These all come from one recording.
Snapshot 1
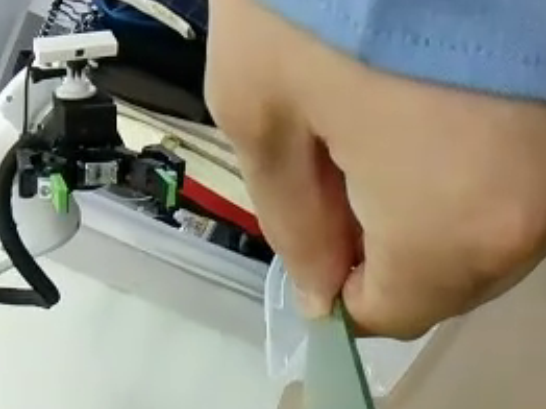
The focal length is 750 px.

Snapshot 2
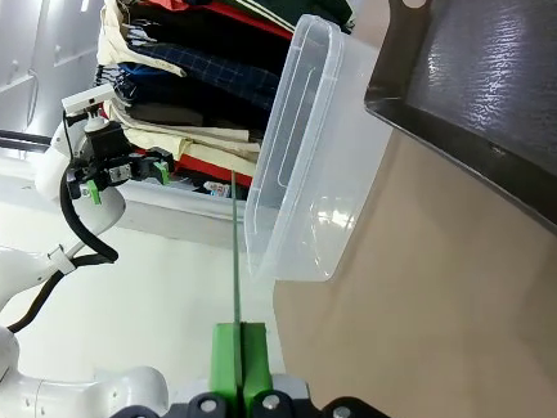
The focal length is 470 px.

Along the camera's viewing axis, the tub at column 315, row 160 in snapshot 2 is 0.48m out.
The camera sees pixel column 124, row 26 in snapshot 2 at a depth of 1.56m.
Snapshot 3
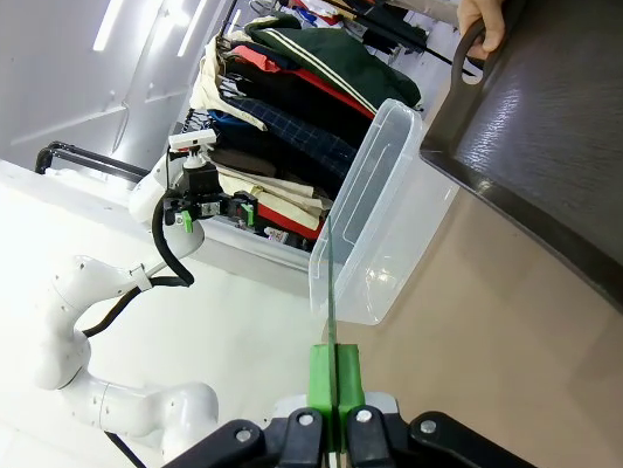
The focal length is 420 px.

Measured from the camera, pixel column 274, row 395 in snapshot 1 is 1.94m away.
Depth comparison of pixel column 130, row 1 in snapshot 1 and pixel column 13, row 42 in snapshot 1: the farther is pixel column 13, row 42 in snapshot 1.
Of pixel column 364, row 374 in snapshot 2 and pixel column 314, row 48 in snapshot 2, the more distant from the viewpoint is pixel column 314, row 48 in snapshot 2.
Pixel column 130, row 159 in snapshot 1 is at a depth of 0.67m.
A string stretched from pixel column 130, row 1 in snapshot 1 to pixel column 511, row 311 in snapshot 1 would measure 1.41m.
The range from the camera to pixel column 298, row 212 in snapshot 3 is 1.91m.
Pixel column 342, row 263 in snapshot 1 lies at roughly 0.19m from the camera.
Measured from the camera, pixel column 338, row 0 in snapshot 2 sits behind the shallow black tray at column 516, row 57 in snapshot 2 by 1.32m.
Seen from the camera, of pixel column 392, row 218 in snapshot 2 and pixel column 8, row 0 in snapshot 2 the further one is pixel column 8, row 0 in snapshot 2.
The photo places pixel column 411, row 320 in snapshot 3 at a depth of 0.54m.
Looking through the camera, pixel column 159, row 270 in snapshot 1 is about 2.03m away.
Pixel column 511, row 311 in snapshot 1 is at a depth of 0.51m.
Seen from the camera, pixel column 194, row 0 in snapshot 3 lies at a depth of 4.35m.
